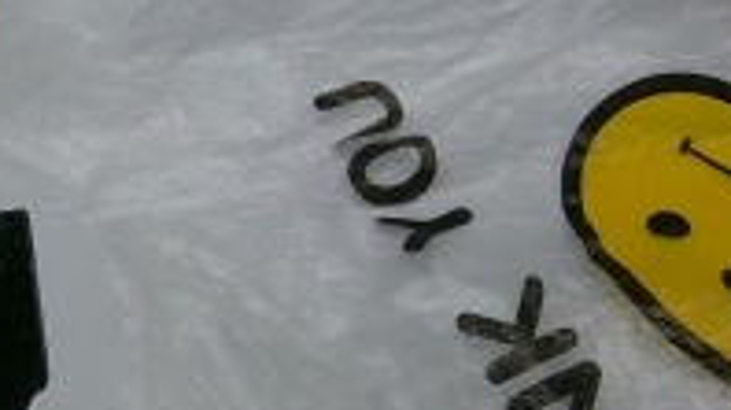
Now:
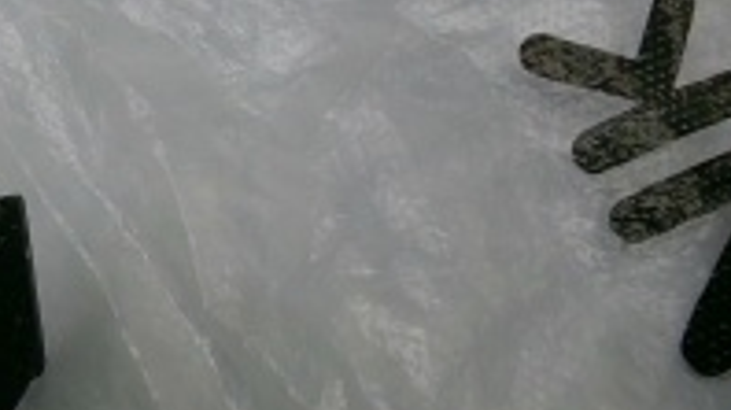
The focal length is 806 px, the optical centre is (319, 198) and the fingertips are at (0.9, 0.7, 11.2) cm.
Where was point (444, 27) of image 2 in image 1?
[417, 309]
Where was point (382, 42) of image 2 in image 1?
[385, 318]
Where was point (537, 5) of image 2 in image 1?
[463, 296]
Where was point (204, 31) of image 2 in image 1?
[292, 316]
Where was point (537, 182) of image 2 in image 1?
[468, 389]
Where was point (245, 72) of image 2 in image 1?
[315, 337]
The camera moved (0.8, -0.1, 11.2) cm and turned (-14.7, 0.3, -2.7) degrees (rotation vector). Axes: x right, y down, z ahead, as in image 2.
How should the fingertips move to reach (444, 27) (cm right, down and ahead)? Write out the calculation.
Match in image 1: (417, 309)
Lens distortion: small
With the camera's turn undone = (417, 309) rotated by (14.7, -0.3, 2.7) degrees = (412, 106)
Disparity in y = 106 − 27 = 79 px
Pixels from centre = 106 − 198 = -92 px
Depth = (focal length × move down − pixels from centre × move ahead) ÷ disparity = (806 × (-0.1) − (-92) × 11.2) ÷ 79 = (-80.6 − (-1030.4)) ÷ 79 = 949.8 ÷ 79 = 12.0 cm
Right of the camera = (x − centre x) × depth ÷ focal length = (444 − 319) × 12.0 ÷ 806 = 1.9 cm
Down from the camera = (y − centre y) × depth ÷ focal length = (27 − 198) × 12.0 ÷ 806 = -2.5 cm
Offset = (right, down, depth) − fingertips = (1.9, -2.5, 12.0) − (0.9, 0.7, 11.2) = (1.0, -3.2, 0.8) cm
Is that point where the fingertips would close? no
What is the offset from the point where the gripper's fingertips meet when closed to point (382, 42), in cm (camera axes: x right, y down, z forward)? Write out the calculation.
Match in image 1: (385, 318)
Lens distortion: small
With the camera's turn undone = (385, 318) rotated by (14.7, -0.3, 2.7) degrees = (380, 113)
Disparity in y = 113 − 42 = 71 px
Pixels from centre = 113 − 198 = -85 px
Depth = (focal length × move down − pixels from centre × move ahead) ÷ disparity = (806 × (-0.1) − (-85) × 11.2) ÷ 71 = (-80.6 − (-952)) ÷ 71 = 871.4 ÷ 71 = 12.3 cm
Right of the camera = (x − centre x) × depth ÷ focal length = (382 − 319) × 12.3 ÷ 806 = 1.0 cm
Down from the camera = (y − centre y) × depth ÷ focal length = (42 − 198) × 12.3 ÷ 806 = -2.4 cm
Offset = (right, down, depth) − fingertips = (1.0, -2.4, 12.3) − (0.9, 0.7, 11.2) = (0.1, -3.1, 1.1) cm
Is that point where the fingertips would close? no
